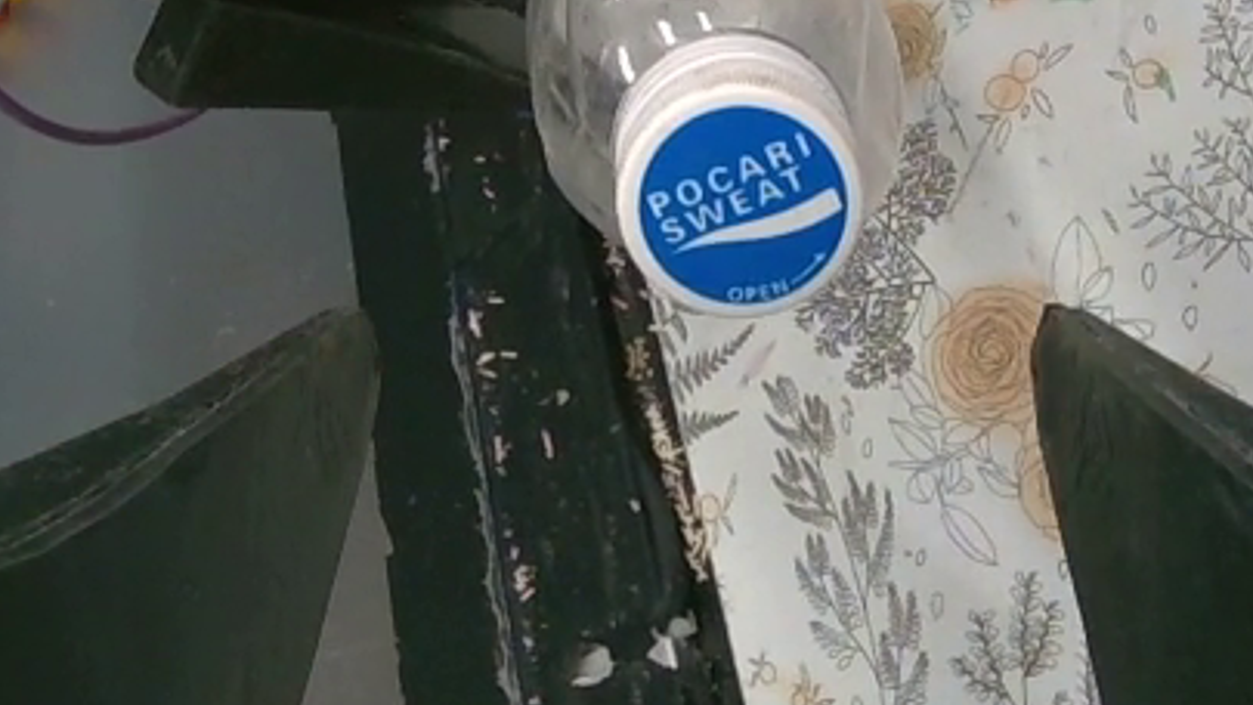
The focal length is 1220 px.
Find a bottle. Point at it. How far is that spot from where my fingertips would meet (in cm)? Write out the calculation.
Where the fingertips would meet: pixel (704, 334), depth ~ 14.9 cm
Bottle: pixel (719, 88), depth ~ 13.8 cm
Ahead = object depth - fingertip depth = 13.8 - 14.9 = -1.1 cm
Right of the fingertips ~ 0.2 cm
Down from the fingertips ~ -2.9 cm
Total distance = sqrt(ahead**2 + right**2 + down**2) = sqrt((-1.1)**2 + 0.2**2 + (-2.9)**2) = 3.1 cm
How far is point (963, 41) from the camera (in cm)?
37.3
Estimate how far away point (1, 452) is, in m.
0.665
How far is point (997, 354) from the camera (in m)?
0.337
